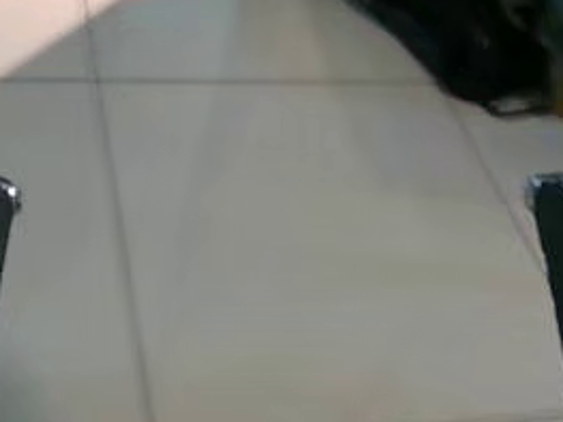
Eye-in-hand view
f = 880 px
The Euclidean distance from the surface at (174, 408) to the surface at (215, 365) measures 0.065 m.
Seen from the camera, the surface at (174, 408) lies at a depth of 0.911 m.
Relative to the camera, the surface at (159, 397) sits at a depth of 0.912 m.
